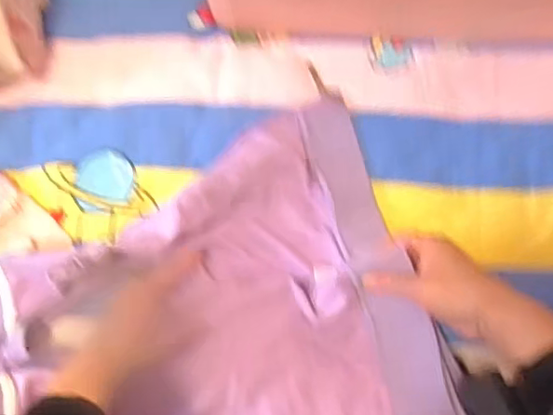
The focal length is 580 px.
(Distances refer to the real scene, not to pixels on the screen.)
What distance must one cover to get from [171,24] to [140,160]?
0.170 metres

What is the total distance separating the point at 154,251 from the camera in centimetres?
52.1

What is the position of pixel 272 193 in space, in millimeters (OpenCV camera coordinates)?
(-5, -14, 572)

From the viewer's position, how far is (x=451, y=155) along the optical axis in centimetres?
60.7

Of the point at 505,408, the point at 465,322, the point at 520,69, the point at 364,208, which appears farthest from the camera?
the point at 520,69

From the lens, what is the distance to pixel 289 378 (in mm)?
521

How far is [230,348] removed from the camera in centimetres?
52.0

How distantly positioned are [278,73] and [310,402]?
1.103 feet

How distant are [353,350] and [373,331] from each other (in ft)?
0.104

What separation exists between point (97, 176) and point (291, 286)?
0.752ft

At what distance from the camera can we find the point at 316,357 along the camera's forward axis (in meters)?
0.540

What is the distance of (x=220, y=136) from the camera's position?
1.968ft

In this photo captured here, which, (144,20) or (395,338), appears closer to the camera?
(395,338)

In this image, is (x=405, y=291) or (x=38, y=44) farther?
(x=38, y=44)

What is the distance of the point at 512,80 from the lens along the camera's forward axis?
25.25 inches

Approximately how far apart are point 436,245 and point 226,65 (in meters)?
0.291

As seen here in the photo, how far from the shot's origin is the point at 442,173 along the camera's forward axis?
1.978 feet

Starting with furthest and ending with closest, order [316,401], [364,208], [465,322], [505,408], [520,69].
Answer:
[520,69], [364,208], [316,401], [465,322], [505,408]

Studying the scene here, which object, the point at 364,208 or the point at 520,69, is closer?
the point at 364,208

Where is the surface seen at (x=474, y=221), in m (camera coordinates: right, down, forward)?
(0.192, 0.015, 0.593)

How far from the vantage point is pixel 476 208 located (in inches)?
23.43

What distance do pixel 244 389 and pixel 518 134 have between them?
1.213 ft

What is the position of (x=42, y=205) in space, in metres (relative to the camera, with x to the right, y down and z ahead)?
(-0.237, -0.003, 0.569)
